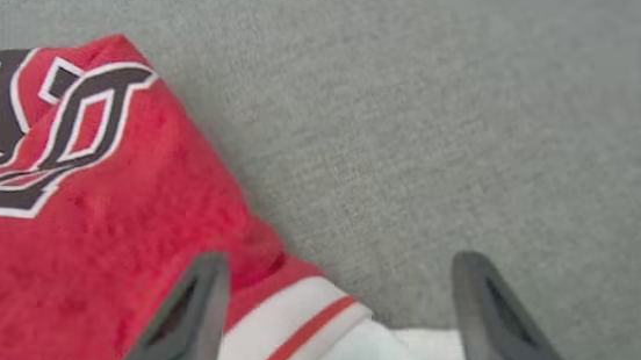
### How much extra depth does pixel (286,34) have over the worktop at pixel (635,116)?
Roughly 50 mm

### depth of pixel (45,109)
Roughly 180 mm

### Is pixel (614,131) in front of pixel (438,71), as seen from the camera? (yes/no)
Yes

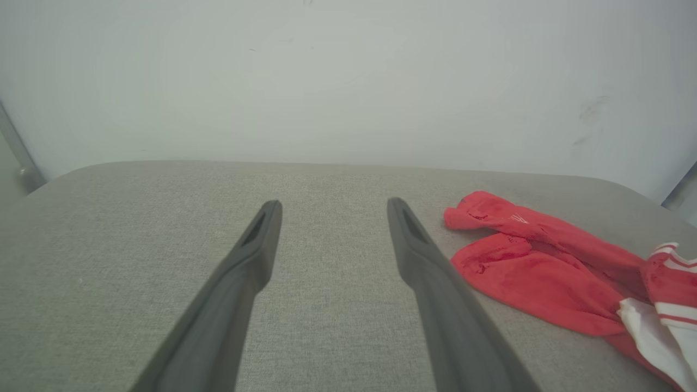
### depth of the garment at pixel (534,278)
Roughly 254 mm

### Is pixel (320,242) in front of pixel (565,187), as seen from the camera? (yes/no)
Yes

